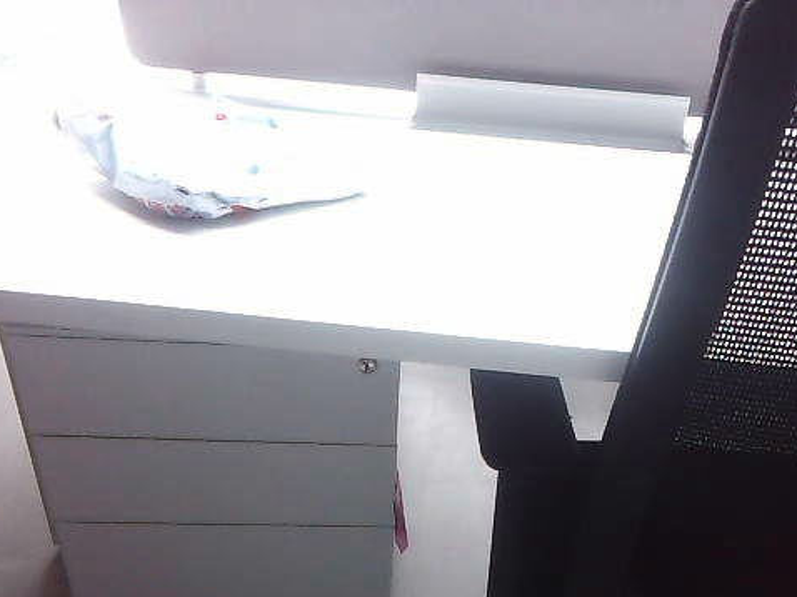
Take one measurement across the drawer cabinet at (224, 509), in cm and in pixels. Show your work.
Actual size ≈ 39.8 cm
Edge pixels: (48, 505), (393, 514)
Size in pixels = √((393 - 48)² + (514 - 505)²) = 345 px
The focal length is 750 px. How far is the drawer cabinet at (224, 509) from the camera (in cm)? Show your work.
Depth = focal length · actual size / size in pixels = 750 · 39.8 / 345 = 86.5 cm
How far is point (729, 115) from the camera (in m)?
0.343
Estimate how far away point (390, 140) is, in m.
0.925
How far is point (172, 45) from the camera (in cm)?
105.0
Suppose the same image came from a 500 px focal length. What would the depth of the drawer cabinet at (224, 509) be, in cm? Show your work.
Depth = focal length · actual size / size in pixels = 500 · 39.8 / 345 = 57.7 cm
